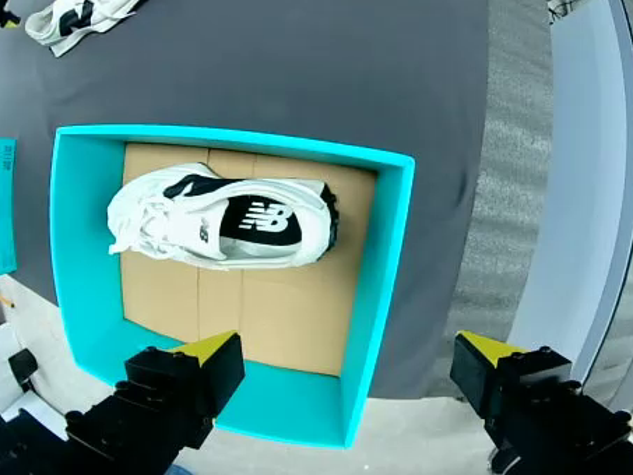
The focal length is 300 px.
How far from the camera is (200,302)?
0.382 metres

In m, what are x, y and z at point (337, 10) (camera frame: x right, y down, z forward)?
(0.018, -0.294, 0.300)

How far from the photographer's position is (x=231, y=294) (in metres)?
0.376

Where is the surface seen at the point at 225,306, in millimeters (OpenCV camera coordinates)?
(-124, 93, 380)

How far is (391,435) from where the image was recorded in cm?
135.6

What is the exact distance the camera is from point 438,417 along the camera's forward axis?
1.322 meters

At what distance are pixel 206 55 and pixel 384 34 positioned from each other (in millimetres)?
238

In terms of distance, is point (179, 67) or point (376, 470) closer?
point (179, 67)

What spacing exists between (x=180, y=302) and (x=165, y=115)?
259mm

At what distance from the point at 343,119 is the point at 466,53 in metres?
0.196

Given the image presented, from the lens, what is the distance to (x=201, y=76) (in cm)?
32.9

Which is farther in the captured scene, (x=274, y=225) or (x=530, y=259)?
(x=530, y=259)

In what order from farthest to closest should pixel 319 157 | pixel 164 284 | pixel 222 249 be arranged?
pixel 164 284
pixel 222 249
pixel 319 157

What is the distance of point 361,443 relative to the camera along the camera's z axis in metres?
1.379

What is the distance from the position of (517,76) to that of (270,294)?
459mm

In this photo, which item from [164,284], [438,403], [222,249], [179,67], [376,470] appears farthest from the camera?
[376,470]

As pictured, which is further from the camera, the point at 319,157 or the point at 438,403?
the point at 438,403

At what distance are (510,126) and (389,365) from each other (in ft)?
1.238

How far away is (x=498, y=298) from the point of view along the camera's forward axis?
363 millimetres

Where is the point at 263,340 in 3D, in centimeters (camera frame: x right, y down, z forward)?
(-7.5, 14.0, 38.5)

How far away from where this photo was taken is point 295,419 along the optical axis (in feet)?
0.968

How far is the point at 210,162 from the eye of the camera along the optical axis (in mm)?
345

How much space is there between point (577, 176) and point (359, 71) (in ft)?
1.277
